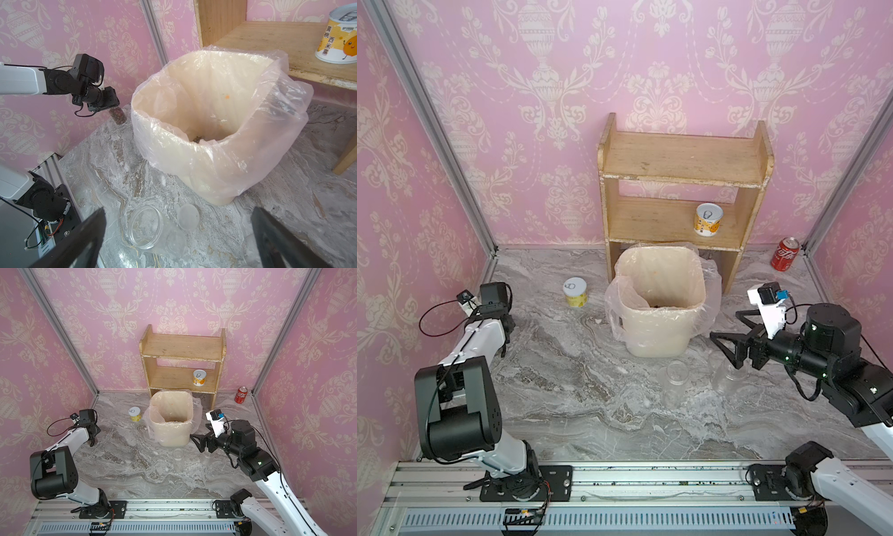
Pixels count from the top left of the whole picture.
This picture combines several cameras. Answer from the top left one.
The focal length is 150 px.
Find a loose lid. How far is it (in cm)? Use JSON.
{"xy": [187, 216], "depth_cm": 37.3}
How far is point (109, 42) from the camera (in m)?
0.69
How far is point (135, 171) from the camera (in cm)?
50.4
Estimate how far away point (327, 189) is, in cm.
33.7
